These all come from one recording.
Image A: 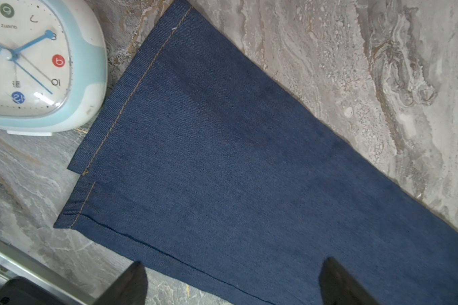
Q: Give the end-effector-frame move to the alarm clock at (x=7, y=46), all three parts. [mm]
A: left: 146 mm, up: 74 mm, forward: 101 mm
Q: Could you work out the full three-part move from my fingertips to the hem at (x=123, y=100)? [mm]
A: left: 93 mm, up: 30 mm, forward: 130 mm
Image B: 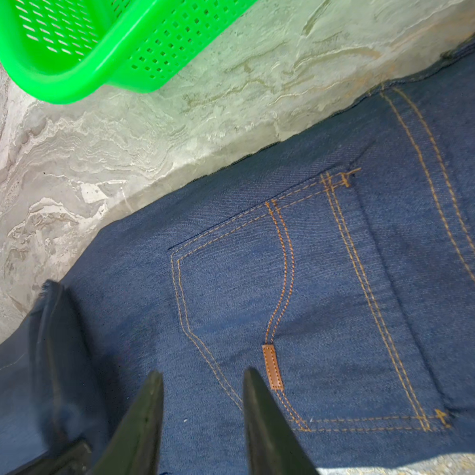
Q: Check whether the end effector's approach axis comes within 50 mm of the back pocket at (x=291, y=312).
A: nope
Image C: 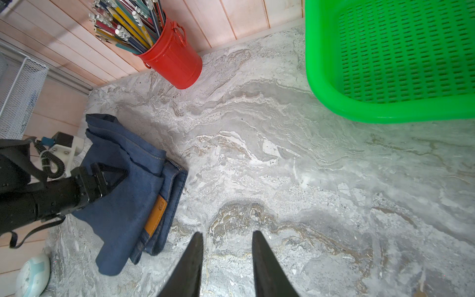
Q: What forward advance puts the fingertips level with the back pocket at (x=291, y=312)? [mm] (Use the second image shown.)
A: 82 mm
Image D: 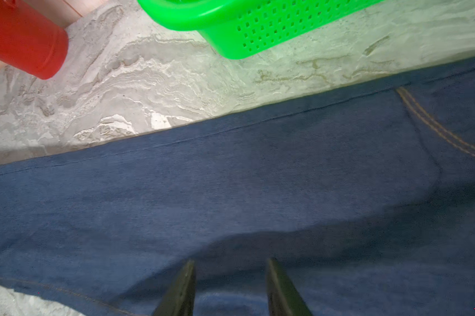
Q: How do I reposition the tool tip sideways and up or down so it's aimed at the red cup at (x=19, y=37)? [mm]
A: left: 291 mm, up: 118 mm
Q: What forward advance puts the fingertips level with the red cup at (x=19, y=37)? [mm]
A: 250 mm
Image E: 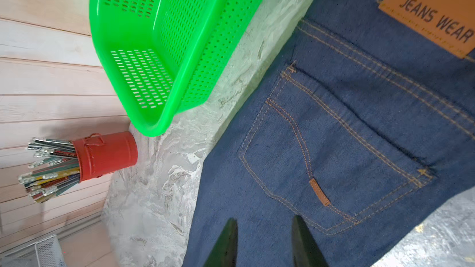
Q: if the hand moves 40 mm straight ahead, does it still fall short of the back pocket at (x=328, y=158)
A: yep
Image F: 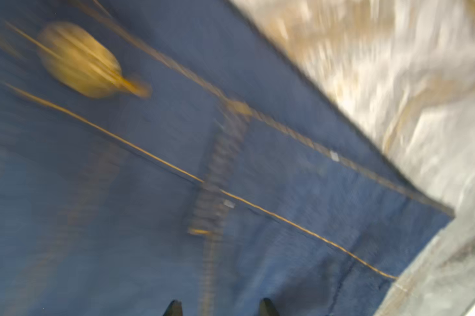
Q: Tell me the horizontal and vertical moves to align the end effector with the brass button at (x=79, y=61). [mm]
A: left: 61 mm, up: 91 mm
